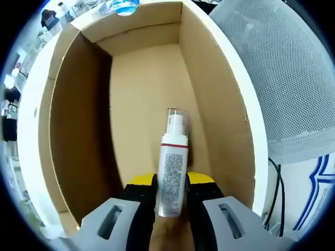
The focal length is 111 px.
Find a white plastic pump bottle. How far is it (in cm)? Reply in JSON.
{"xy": [172, 172], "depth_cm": 9.9}
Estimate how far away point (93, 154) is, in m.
0.106
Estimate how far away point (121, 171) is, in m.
0.131
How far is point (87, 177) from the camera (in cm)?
8.4
